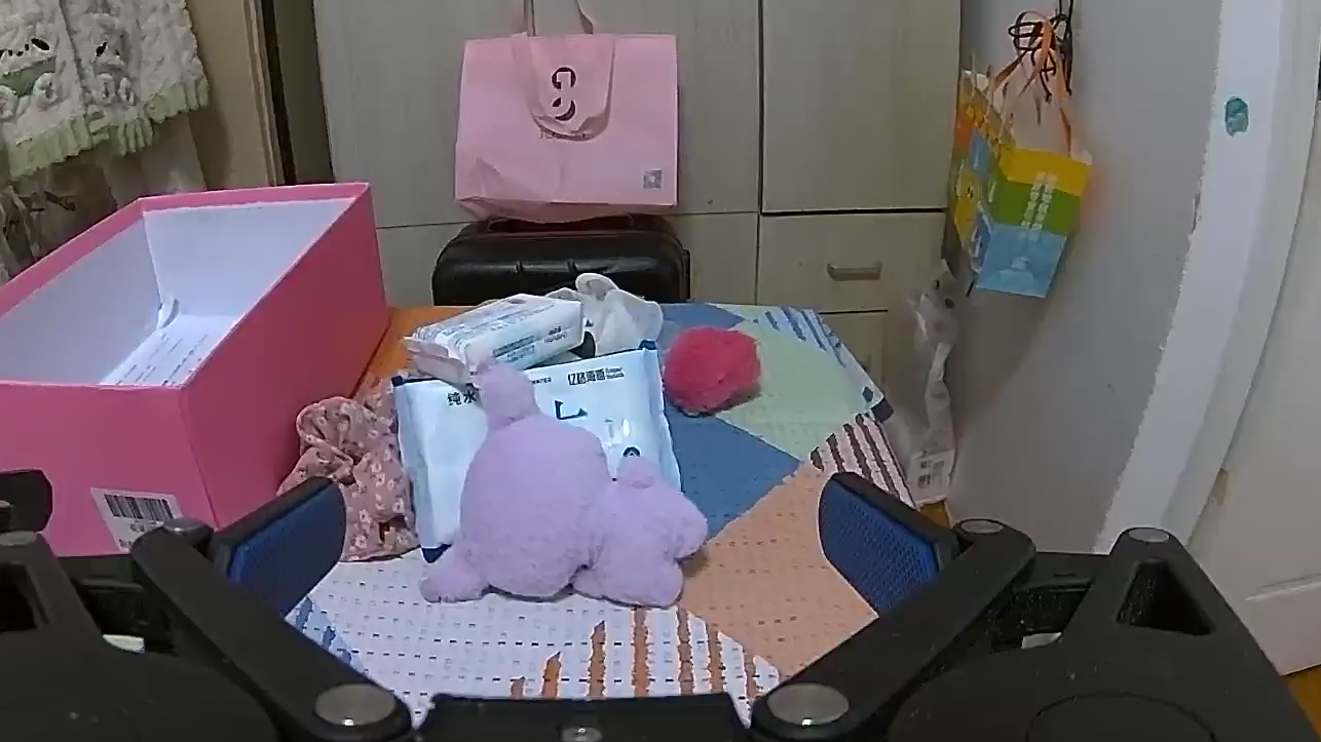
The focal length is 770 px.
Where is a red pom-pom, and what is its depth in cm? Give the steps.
Pixel: (711, 371)
Edge pixels: (711, 326), (711, 415)
Size in pixels = 415 − 326 = 89 px
Actual size ≈ 5.2 cm
Distance from the camera = focal length × actual size / size in pixels = 770 × 5.2 / 89 = 45.0 cm
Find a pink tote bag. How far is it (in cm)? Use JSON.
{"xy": [567, 122], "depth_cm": 106.3}
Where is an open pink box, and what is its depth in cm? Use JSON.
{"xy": [79, 422], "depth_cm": 27.2}
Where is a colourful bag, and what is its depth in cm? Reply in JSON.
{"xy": [1014, 204], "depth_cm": 78.4}
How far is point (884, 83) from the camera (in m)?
1.139
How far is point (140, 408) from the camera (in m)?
0.268
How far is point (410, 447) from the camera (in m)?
0.338
